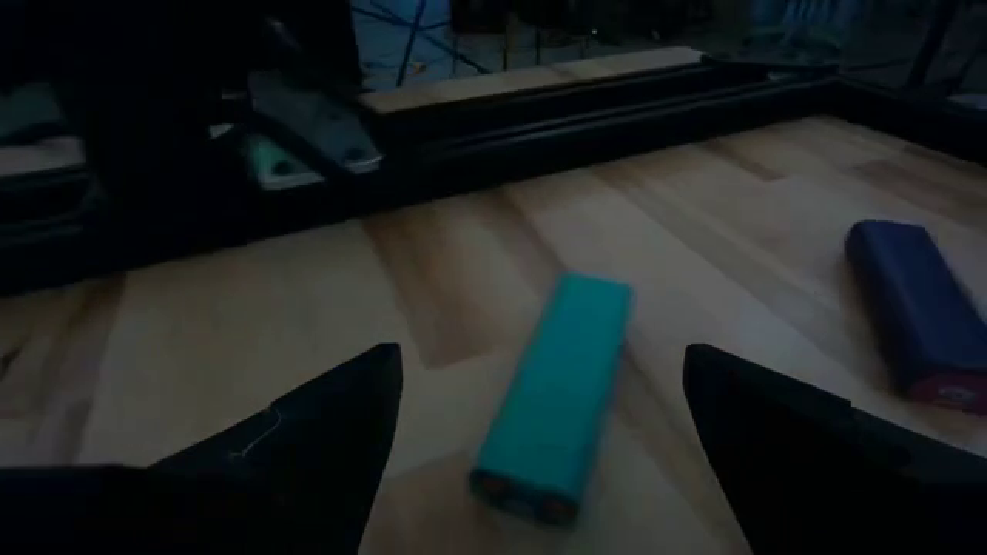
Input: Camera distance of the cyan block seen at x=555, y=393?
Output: 12.5 cm
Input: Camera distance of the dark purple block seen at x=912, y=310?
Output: 14.6 cm
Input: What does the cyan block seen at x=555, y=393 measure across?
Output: 2.4 cm
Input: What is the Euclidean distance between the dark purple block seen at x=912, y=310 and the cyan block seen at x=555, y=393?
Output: 11.1 cm
